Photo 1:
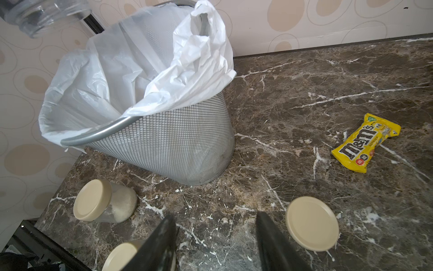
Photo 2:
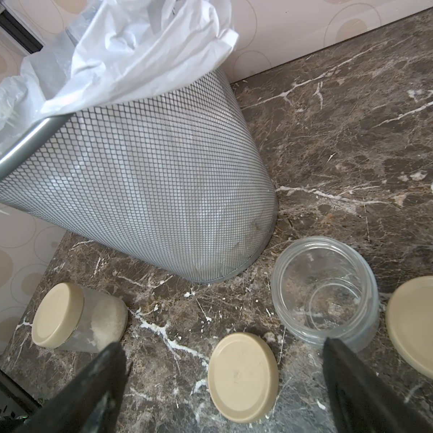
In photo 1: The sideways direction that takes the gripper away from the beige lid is right.
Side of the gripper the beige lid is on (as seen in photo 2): left
